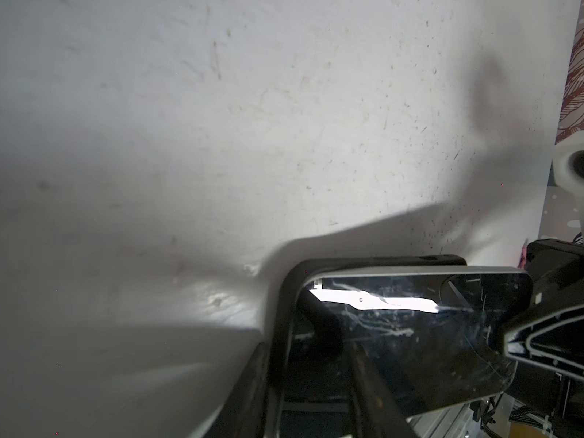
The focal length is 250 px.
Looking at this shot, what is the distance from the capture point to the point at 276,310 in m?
0.099

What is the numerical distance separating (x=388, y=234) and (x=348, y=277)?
5.4 cm

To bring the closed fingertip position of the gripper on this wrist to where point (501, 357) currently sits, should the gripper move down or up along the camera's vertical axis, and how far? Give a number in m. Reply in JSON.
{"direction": "down", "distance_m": 0.027}

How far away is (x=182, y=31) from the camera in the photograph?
6.4cm

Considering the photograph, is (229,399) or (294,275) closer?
(229,399)

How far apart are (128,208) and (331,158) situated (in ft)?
0.229

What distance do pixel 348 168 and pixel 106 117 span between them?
0.082 m

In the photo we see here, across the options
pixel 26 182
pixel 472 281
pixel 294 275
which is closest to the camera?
pixel 26 182

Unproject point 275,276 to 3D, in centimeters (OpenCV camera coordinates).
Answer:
(-0.6, 2.0, 9.6)

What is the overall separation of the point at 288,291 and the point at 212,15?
0.083 meters

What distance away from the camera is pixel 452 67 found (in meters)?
0.149

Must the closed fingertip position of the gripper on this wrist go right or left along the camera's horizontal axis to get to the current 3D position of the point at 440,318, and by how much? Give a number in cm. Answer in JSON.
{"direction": "right", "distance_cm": 6.6}

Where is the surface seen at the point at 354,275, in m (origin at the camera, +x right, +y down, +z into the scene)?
(0.025, 0.020, 0.094)

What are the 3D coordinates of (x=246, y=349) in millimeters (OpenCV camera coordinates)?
(-17, 45, 94)

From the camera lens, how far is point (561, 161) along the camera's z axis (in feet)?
0.457

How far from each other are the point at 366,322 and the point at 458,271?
55 mm

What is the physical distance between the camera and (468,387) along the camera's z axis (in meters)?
0.132

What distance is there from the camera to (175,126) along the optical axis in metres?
0.067

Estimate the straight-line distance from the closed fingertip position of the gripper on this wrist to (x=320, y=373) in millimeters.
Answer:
9

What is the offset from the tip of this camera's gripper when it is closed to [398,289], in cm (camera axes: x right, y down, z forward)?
(4.0, -2.1, 0.8)

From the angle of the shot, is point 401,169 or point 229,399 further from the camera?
point 401,169

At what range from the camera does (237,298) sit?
0.290ft

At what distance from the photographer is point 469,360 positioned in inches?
5.02

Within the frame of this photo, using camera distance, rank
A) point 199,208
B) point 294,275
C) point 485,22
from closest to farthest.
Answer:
1. point 199,208
2. point 294,275
3. point 485,22

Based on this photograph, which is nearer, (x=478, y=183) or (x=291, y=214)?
(x=291, y=214)

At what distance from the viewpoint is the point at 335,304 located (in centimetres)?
9.4

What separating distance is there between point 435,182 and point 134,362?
17.7 cm
